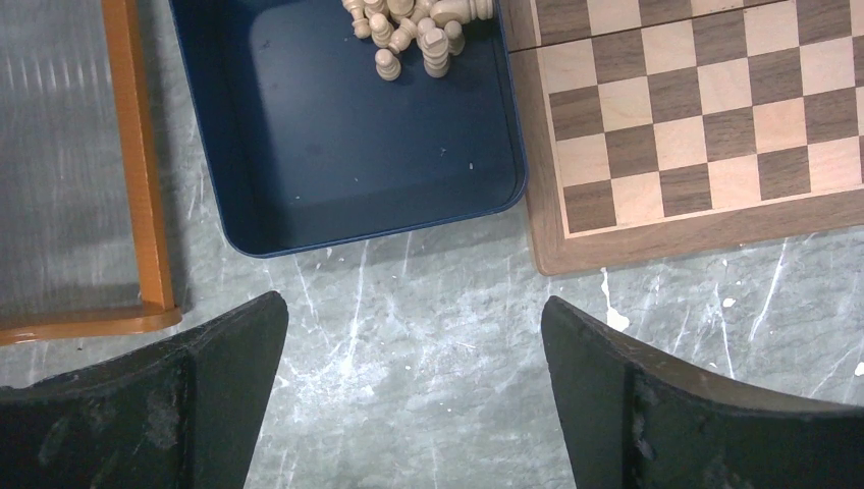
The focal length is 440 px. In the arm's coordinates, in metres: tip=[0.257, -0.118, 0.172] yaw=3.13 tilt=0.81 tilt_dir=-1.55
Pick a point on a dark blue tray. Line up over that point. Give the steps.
Dark blue tray: pixel (352, 157)
Going straight down, the gripper lands at: (429, 254)
Offset right in the image ≈ -0.055 m
Offset up in the image ≈ 0.067 m
Image right, in the arm's axes = (cos(yaw), sin(yaw)) = (cos(3.13), sin(3.13)) = (-1.000, 0.012)
Image up, in the arm's axes = (-sin(yaw), cos(yaw)) = (-0.012, -1.000)
Move = offset right · image right + offset up · image up = -0.055 · (-1.000, 0.012) + 0.067 · (-0.012, -1.000) = (0.054, -0.068) m
Target = tip + move = (0.257, -0.118) + (0.054, -0.068) = (0.311, -0.186) m
Length of the move = √(0.054² + (-0.068)²) = 0.087 m
Lined up before moving (within 0.02 m)? 0.087 ≥ 0.02, so no
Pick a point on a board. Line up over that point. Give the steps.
Board: pixel (691, 114)
Going straight down, the gripper lands at: (429, 254)
Offset right in the image ≈ 0.164 m
Offset up in the image ≈ 0.093 m
Image right, in the arm's axes = (cos(yaw), sin(yaw)) = (cos(3.13), sin(3.13)) = (-1.000, 0.012)
Image up, in the arm's axes = (-sin(yaw), cos(yaw)) = (-0.012, -1.000)
Move = offset right · image right + offset up · image up = 0.164 · (-1.000, 0.012) + 0.093 · (-0.012, -1.000) = (-0.165, -0.091) m
Target = tip + move = (0.257, -0.118) + (-0.165, -0.091) = (0.092, -0.209) m
Length of the move = √((-0.165)² + (-0.091)²) = 0.188 m
Lined up before moving (within 0.02 m)? 0.188 ≥ 0.02, so no
